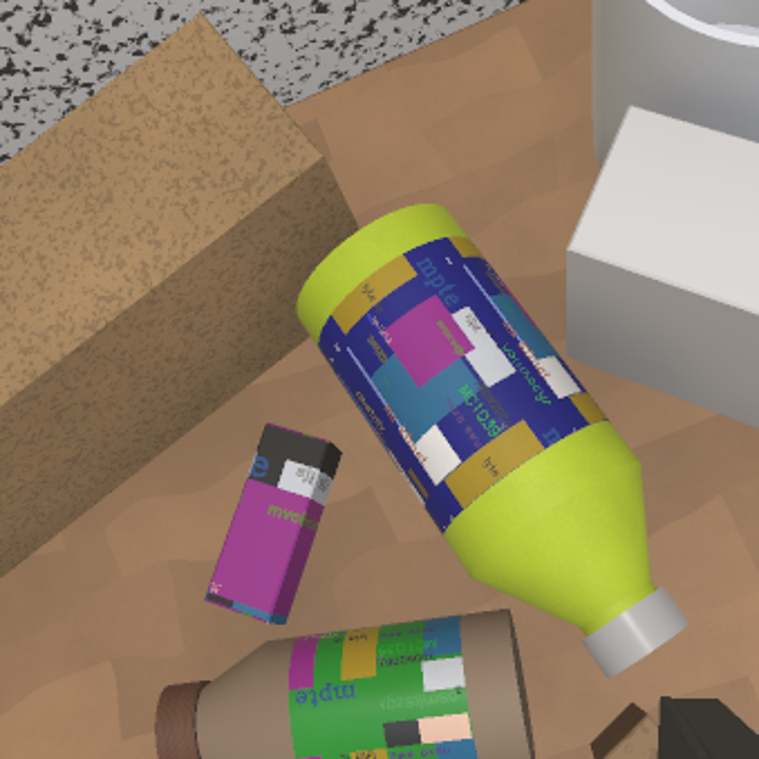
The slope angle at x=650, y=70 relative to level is 89 deg.
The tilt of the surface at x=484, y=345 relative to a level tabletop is 21 deg.
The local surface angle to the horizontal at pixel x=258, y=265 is 90 deg.
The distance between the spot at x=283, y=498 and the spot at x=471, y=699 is 0.095m.
